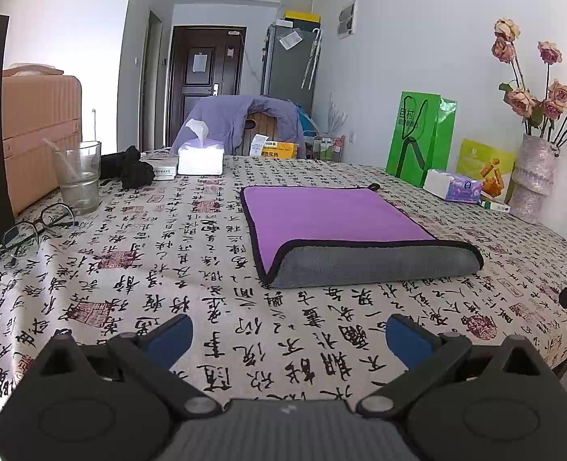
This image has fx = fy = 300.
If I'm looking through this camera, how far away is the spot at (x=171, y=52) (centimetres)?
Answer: Roughly 413.6 centimetres.
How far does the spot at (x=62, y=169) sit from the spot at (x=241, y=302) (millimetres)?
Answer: Looks like 359 millimetres.
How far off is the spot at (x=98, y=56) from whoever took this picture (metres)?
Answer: The depth is 2.128 metres.
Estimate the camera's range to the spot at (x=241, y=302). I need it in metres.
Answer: Approximately 0.264 metres.
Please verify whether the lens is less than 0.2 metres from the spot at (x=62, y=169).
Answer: No.
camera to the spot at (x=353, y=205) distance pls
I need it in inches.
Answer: The camera is 21.5 inches from the spot at (x=353, y=205).
